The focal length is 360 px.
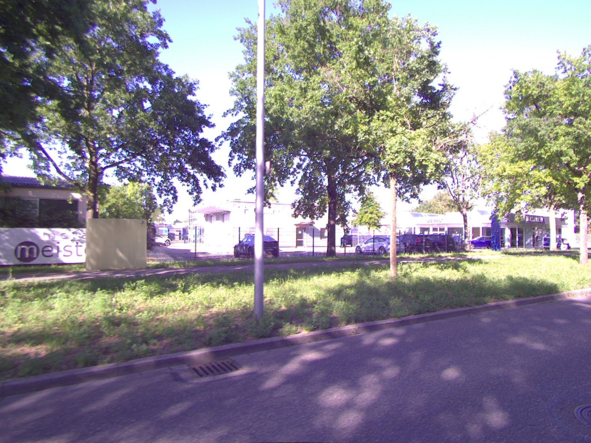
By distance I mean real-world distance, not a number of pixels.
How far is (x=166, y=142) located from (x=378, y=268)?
1144 centimetres

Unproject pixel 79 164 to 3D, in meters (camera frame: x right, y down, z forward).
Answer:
(-9.84, -2.51, 16.56)

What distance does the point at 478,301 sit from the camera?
764 centimetres

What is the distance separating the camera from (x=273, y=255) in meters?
19.2

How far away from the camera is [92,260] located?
1503cm

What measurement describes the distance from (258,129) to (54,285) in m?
6.35

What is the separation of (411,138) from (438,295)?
369 centimetres

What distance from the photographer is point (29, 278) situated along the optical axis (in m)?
8.82

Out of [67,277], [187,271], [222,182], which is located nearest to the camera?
[67,277]

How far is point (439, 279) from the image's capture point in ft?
31.4

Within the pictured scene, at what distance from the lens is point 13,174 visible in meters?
23.1

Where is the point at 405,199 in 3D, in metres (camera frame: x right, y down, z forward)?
(7.14, -1.38, 23.65)

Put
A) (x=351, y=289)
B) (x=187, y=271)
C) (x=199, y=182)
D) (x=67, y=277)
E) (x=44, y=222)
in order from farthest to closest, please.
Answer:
(x=44, y=222)
(x=199, y=182)
(x=187, y=271)
(x=67, y=277)
(x=351, y=289)

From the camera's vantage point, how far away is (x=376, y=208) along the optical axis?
260 feet

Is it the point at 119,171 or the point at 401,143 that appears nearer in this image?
the point at 401,143

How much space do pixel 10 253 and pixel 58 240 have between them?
185 cm

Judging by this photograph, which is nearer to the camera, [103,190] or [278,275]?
[278,275]

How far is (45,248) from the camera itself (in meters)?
16.6

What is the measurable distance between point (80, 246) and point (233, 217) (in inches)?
768

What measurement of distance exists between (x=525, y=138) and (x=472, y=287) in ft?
35.0

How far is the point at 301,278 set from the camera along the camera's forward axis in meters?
9.85

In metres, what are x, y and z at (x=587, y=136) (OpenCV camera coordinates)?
(11.59, -3.23, 14.43)

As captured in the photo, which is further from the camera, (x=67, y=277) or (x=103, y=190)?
(x=103, y=190)
